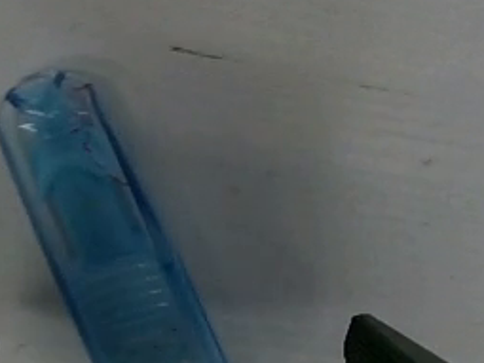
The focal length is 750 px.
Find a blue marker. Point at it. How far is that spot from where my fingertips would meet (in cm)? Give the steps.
Where the fingertips would meet: at (169, 316), depth ≈ 14.9 cm
Blue marker: at (120, 276), depth ≈ 14.2 cm
Ahead = object depth - fingertip depth = 14.2 - 14.9 = -0.7 cm
Right of the fingertips ≈ -0.9 cm
Down from the fingertips ≈ -0.8 cm
Total distance = √(ahead² + right² + down²) = √((-0.7)² + (-0.9)² + (-0.8)²) = 1.4 cm
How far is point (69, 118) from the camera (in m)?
0.132
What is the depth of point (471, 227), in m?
0.155
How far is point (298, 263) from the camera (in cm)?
15.8
